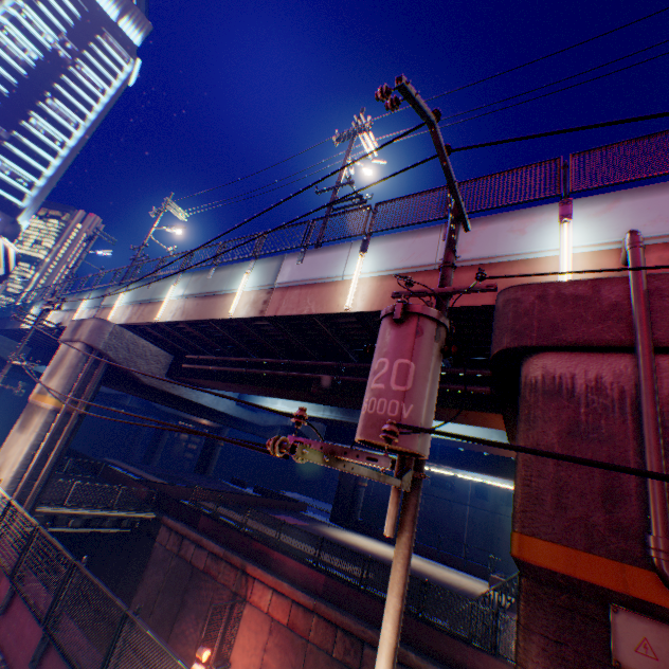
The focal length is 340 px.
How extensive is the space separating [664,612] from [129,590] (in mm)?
25779

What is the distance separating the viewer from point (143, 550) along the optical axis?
2095 centimetres

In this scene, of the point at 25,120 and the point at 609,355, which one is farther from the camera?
the point at 25,120

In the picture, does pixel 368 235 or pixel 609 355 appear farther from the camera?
pixel 368 235

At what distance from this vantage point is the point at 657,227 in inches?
247

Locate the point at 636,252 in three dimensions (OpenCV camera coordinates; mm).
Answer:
(4791, -1305, 5361)

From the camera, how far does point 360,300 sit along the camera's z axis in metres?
9.41

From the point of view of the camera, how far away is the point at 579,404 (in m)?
5.09

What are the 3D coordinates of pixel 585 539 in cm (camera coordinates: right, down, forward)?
(328, 267, 441)

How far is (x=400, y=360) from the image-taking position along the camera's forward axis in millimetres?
3689

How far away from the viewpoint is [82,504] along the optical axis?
18267 mm

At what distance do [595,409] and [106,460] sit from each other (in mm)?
44833

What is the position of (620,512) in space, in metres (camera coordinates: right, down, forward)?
(3.69, 2.29, 4.35)

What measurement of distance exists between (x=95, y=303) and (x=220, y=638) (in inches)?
752

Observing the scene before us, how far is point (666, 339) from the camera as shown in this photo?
190 inches

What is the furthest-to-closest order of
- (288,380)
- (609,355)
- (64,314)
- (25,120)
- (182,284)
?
1. (25,120)
2. (64,314)
3. (182,284)
4. (288,380)
5. (609,355)

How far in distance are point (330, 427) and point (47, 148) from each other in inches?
2132

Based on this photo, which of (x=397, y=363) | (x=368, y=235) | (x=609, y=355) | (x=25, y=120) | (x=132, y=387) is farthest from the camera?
(x=25, y=120)

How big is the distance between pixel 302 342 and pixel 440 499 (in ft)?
130

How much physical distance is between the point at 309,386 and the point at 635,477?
1031 centimetres

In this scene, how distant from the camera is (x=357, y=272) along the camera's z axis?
389 inches

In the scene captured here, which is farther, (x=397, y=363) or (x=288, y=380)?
(x=288, y=380)

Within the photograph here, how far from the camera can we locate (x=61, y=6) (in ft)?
158
